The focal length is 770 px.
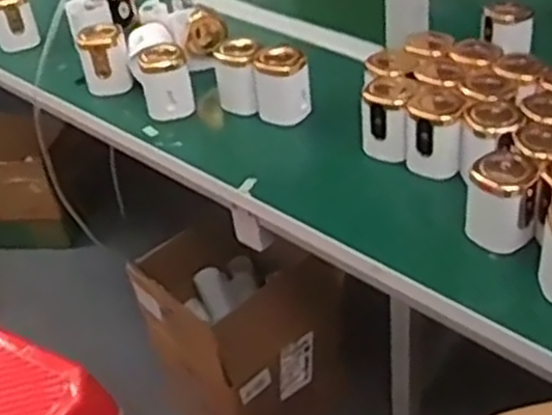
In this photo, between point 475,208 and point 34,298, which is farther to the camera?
point 34,298

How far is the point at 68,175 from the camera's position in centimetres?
154.1

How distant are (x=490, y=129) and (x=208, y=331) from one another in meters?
0.64

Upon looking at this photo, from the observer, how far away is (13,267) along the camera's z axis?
1.86 metres

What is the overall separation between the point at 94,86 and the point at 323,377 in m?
0.65

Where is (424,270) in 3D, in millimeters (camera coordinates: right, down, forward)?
(162, 69, 836)

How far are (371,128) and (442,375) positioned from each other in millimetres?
660

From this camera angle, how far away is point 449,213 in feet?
2.60

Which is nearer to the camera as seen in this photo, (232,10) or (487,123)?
(487,123)

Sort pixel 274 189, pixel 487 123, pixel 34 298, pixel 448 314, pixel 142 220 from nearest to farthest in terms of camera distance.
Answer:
pixel 448 314, pixel 487 123, pixel 274 189, pixel 142 220, pixel 34 298

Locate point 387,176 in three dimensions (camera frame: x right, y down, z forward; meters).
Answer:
(0.120, -0.033, 0.823)

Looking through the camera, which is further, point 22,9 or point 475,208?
point 22,9

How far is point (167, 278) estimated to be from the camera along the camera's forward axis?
1.32 m

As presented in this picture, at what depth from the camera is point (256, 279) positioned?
1433 millimetres

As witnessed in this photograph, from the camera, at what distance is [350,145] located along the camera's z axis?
0.83 meters

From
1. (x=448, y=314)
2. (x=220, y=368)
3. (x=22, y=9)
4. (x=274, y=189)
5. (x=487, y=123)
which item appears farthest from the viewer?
(x=220, y=368)

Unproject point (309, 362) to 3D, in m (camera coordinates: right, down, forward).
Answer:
(0.057, 0.264, 1.318)

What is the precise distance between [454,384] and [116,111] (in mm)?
737

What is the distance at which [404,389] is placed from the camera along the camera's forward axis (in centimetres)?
132.4

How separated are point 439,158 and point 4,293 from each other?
54.42 inches

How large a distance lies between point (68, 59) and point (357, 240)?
453mm

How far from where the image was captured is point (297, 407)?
1.32 m

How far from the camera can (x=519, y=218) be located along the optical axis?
25.39 inches
